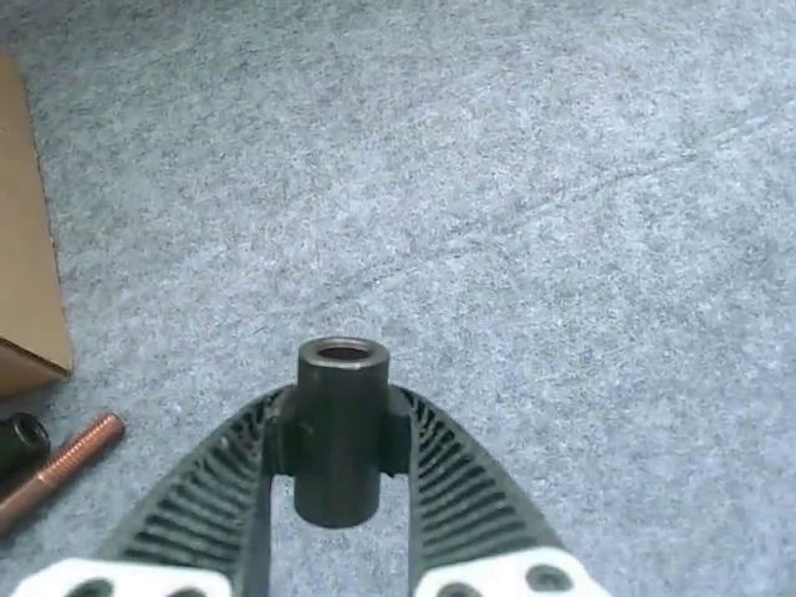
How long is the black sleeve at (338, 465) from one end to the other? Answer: about 3.8 cm
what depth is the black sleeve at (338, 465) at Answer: about 11.3 cm
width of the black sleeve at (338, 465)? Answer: about 2.2 cm
